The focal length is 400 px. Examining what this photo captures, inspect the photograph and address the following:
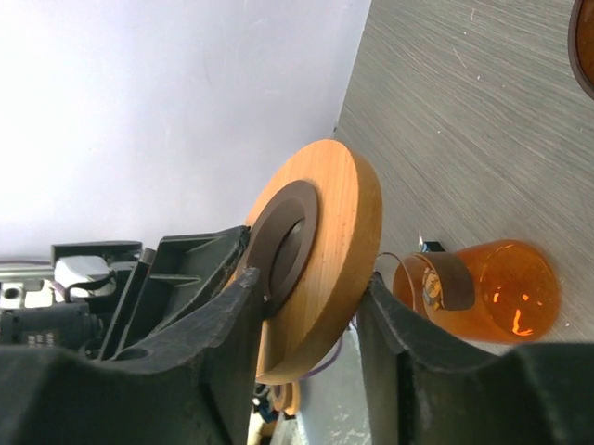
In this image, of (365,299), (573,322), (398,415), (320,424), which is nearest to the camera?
(398,415)

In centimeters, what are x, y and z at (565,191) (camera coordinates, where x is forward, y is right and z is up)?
(29.5, 20.6, 2.4)

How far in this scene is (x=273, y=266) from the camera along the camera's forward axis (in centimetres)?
16.9

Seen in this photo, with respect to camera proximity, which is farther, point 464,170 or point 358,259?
point 464,170

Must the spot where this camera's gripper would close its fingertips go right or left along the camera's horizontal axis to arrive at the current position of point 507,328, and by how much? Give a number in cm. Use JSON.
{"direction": "right", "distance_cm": 15.0}

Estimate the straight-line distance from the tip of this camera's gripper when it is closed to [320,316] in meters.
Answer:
0.030

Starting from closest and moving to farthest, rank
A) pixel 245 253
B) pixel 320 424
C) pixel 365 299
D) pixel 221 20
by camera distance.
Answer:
pixel 365 299, pixel 245 253, pixel 221 20, pixel 320 424

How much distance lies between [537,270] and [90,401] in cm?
33.3

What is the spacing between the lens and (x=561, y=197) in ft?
0.979

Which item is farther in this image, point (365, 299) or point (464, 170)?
point (464, 170)

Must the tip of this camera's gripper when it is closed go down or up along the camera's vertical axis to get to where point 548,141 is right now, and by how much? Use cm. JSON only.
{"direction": "up", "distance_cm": 8.5}

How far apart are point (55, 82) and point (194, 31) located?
22.9cm

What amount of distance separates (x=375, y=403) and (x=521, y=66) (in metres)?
0.348

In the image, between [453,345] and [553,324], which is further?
[553,324]

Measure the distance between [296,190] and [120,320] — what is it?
147mm

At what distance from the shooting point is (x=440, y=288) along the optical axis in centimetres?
27.2

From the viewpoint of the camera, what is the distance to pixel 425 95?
0.466 meters

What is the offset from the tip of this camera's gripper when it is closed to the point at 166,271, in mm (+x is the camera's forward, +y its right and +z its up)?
(89, -81, -9)

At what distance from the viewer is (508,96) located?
0.349 meters

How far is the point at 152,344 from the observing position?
80 mm

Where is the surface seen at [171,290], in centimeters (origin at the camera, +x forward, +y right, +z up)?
(23.5, -7.2, -4.0)

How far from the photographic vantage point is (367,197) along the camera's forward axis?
129 mm

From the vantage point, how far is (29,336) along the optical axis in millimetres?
267

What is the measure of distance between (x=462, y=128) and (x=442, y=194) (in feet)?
0.241

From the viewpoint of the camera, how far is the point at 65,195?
769mm

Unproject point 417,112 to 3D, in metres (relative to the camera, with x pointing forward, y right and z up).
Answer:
(0.482, 0.147, 0.134)

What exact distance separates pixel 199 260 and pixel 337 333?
4.56 inches
